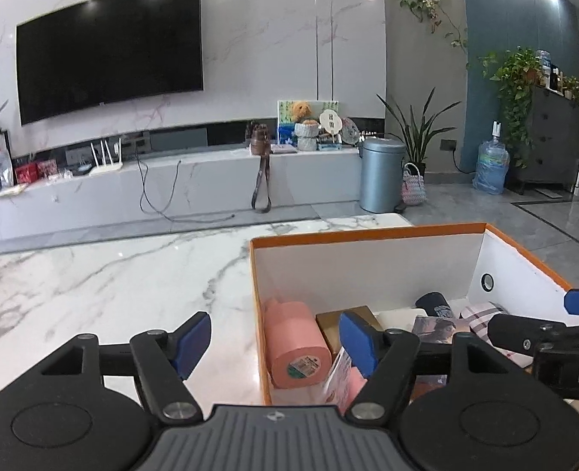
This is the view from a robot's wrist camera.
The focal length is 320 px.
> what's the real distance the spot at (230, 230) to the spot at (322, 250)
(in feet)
1.1 feet
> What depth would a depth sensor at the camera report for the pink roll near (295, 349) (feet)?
0.9 feet
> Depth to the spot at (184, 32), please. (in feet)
4.8 feet
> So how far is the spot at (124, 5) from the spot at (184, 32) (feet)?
1.4 feet
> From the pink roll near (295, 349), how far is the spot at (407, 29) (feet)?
7.7 feet
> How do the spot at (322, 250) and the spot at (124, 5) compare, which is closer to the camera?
The spot at (322, 250)
